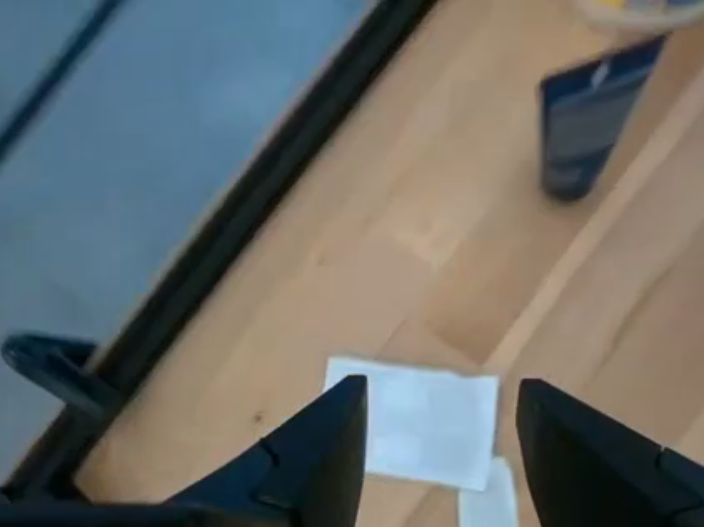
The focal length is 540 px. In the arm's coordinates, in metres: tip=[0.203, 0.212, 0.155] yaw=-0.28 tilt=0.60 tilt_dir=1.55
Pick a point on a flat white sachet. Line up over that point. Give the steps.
Flat white sachet: pixel (427, 424)
Spot straight below the gripper: (472, 419)
Error right in the image ≈ -0.022 m
Error up in the image ≈ -0.003 m
Image right, in the arm's axes = (cos(yaw), sin(yaw)) = (cos(-0.28), sin(-0.28)) = (0.961, -0.276)
Image up, in the arm's axes = (-sin(yaw), cos(yaw)) = (0.276, 0.961)
Move = error right * image right + error up * image up = -0.022 * (0.961, -0.276) + (-0.003) * (0.276, 0.961) = (-0.022, 0.003) m
Goal = tip + move = (0.203, 0.212) + (-0.022, 0.003) = (0.181, 0.215) m
Distance to move = sqrt((-0.022)^2 + 0.003^2) = 0.022 m
Lined up to begin with (within 0.02 m)? 0.022 >= 0.02, so no
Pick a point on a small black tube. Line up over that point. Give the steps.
Small black tube: pixel (593, 122)
Spot straight below the gripper: (472, 419)
Error right in the image ≈ 0.056 m
Error up in the image ≈ 0.114 m
Image right, in the arm's axes = (cos(yaw), sin(yaw)) = (cos(-0.28), sin(-0.28)) = (0.961, -0.276)
Image up, in the arm's axes = (-sin(yaw), cos(yaw)) = (0.276, 0.961)
Move = error right * image right + error up * image up = 0.056 * (0.961, -0.276) + 0.114 * (0.276, 0.961) = (0.085, 0.094) m
Goal = tip + move = (0.203, 0.212) + (0.085, 0.094) = (0.288, 0.306) m
Distance to move = sqrt(0.085^2 + 0.094^2) = 0.127 m
Lined up to begin with (within 0.02 m)? 0.127 >= 0.02, so no
